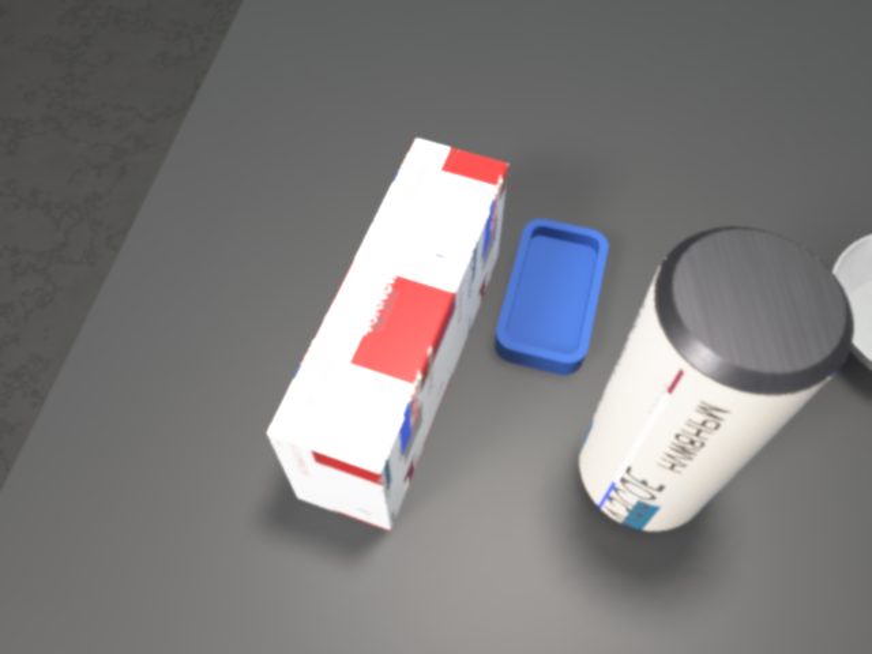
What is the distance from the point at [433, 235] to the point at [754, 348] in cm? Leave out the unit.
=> 13.3
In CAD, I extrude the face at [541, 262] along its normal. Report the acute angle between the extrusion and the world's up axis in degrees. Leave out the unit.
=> 0
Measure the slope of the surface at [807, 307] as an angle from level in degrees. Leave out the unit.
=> 0
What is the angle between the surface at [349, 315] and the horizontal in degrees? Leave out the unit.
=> 0
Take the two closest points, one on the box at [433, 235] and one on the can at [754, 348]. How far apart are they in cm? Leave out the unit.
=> 6.2
